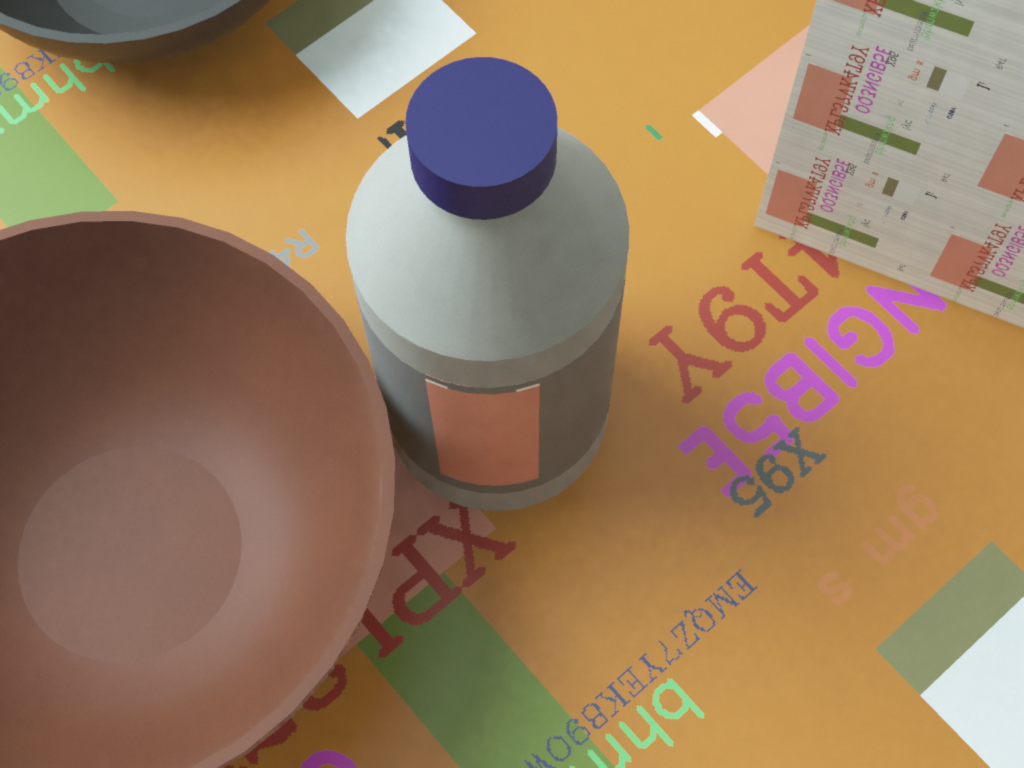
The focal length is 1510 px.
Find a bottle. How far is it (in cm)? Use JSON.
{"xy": [490, 287], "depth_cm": 31.5}
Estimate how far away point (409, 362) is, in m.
0.340
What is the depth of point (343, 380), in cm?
39.1
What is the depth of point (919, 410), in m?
0.430
